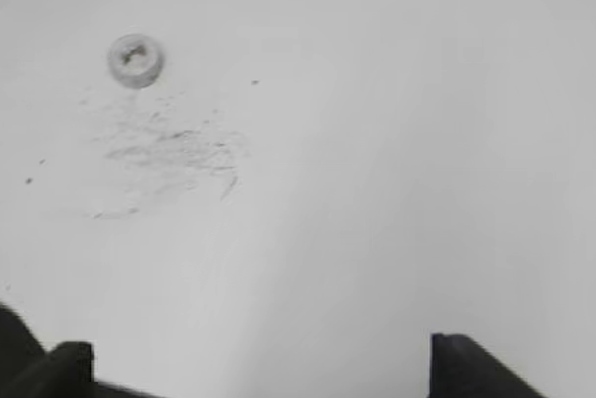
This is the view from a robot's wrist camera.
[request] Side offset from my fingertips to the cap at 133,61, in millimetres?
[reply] Around 71 mm left.
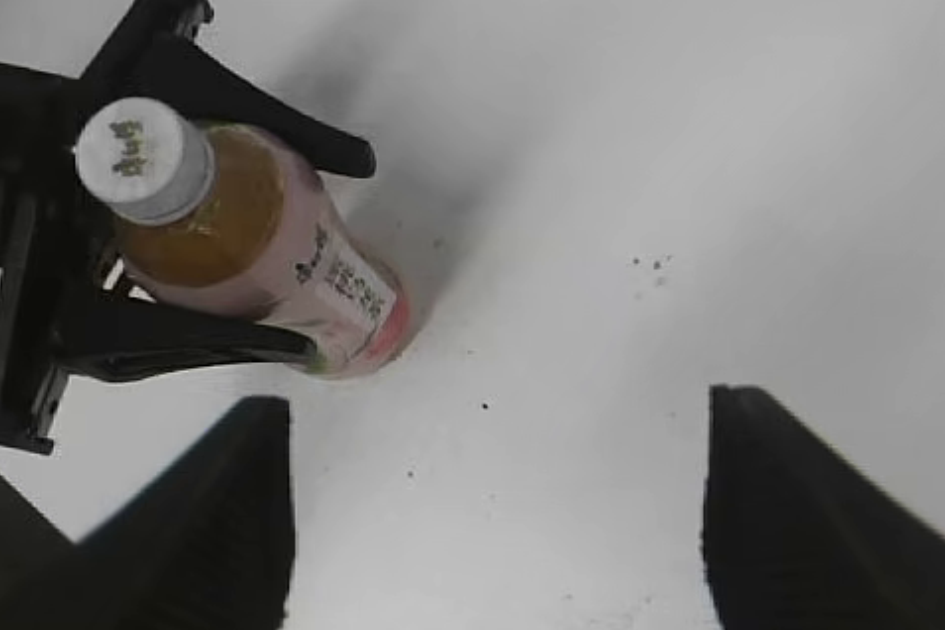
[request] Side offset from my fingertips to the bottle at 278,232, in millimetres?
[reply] Around 62 mm left.
